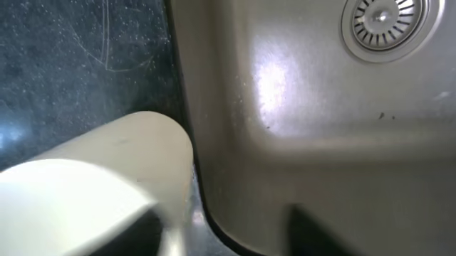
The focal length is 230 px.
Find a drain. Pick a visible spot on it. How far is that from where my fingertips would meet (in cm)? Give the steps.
Where the fingertips would meet: at (227, 201), depth ≈ 9.9 cm
Drain: at (385, 18), depth ≈ 28.5 cm
Ahead = object depth − fingertip depth = 28.5 − 9.9 = 18.6 cm
Right of the fingertips ≈ 19.5 cm
Down from the fingertips ≈ -16.8 cm
Total distance = √(ahead² + right² + down²) = √(18.6² + 19.5² + (-16.8)²) = 31.8 cm
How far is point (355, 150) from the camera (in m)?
0.332
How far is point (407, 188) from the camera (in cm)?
28.6
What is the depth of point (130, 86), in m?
0.149
